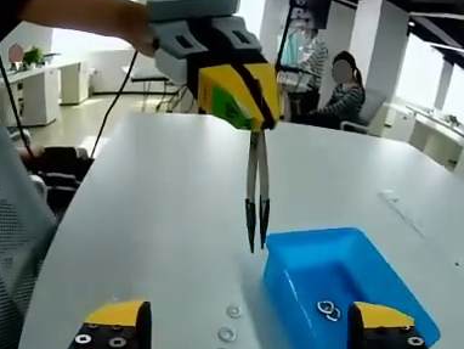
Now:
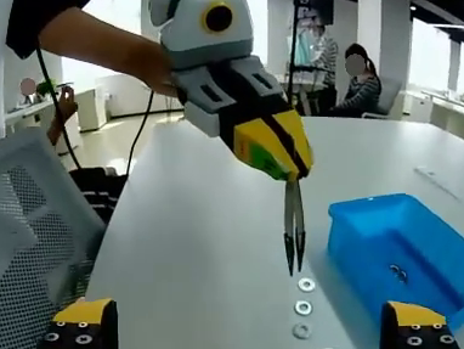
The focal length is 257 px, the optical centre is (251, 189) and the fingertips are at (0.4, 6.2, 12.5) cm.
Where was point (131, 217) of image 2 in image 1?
[89, 207]
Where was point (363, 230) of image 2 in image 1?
[302, 263]
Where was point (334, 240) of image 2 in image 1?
[269, 270]
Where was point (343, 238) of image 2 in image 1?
[276, 272]
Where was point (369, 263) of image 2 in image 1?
[302, 298]
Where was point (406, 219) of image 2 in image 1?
[352, 253]
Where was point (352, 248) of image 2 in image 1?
[286, 281]
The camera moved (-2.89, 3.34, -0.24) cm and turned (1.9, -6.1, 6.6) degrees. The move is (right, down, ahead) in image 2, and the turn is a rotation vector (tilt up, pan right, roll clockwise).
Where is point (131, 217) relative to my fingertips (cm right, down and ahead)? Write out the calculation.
In image 1: (89, 207)
Lens distortion: too large to triangulate
Depth by eye ≈ 31.0 cm
Right of the camera ≈ -15.7 cm
Down from the camera ≈ 3.6 cm
Offset = (right, down, depth) - fingertips = (-15.7, 3.6, 31.0) - (0.4, 6.2, 12.5) = (-16.1, -2.6, 18.5) cm
If I closed now, would that point be between the fingertips? no
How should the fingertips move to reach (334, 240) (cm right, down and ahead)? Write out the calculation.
In image 1: (269, 270)
Lens distortion: small
Corrected for the turn = (269, 270) rotated by (-1.9, 6.1, -6.6) degrees = (307, 276)
Shift in y = 276 - 240 = 36 px
Pixels from centre = 276 - 189 = 87 px
Depth = (focal length × move down - pixels from centre × move ahead) / shift = (257 × 3.34 - 87 × (-0.24)) / 36 = (858.38 - (-20.88)) / 36 = 879.26 / 36 = 24.4 cm
Right of the camera ≈ 8.3 cm
Down from the camera ≈ 5.0 cm
Offset = (right, down, depth) - fingertips = (8.3, 5.0, 24.4) - (0.4, 6.2, 12.5) = (7.9, -1.2, 11.9) cm
If I closed now, would that point be between the fingertips? no
